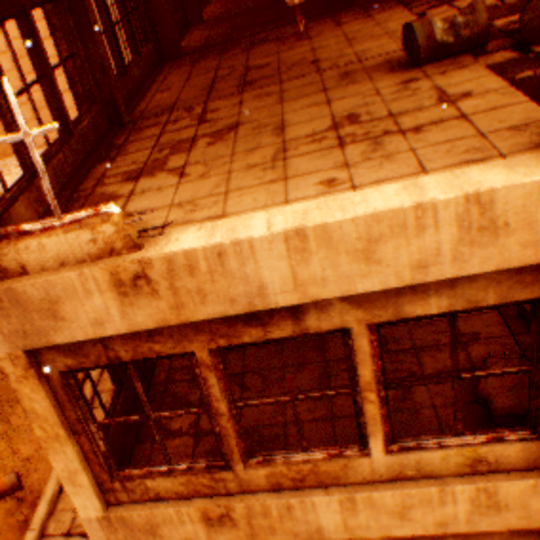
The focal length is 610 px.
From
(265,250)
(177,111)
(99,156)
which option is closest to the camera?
(265,250)

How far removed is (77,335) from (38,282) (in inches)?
23.8

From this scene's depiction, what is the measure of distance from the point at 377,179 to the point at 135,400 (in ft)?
15.1

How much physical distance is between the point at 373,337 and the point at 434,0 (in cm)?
892

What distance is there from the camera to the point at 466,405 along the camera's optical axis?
23.4 ft

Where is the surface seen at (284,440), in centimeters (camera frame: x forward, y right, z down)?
(709, 13, 201)

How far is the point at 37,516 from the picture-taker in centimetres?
1467

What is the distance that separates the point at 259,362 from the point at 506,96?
426 centimetres

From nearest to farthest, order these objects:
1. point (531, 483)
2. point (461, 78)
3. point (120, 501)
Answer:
point (531, 483)
point (120, 501)
point (461, 78)

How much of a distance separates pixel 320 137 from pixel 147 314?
2794mm

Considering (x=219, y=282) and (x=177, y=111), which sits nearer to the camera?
(x=219, y=282)

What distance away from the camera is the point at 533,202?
4.72m

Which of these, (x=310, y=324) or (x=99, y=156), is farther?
(x=99, y=156)

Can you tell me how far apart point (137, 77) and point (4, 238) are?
24.1ft

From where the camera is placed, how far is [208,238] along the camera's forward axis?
4929mm

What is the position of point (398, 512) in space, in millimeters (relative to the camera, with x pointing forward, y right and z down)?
(6271, 1247, 2472)

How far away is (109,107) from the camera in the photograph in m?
9.19

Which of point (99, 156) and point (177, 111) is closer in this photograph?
point (99, 156)

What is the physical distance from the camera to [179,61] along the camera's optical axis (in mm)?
13489

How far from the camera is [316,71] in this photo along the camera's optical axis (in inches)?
369

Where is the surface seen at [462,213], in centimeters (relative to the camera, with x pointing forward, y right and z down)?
(475, 132, -37)

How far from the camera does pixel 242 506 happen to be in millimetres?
6278

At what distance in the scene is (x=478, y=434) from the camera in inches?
237
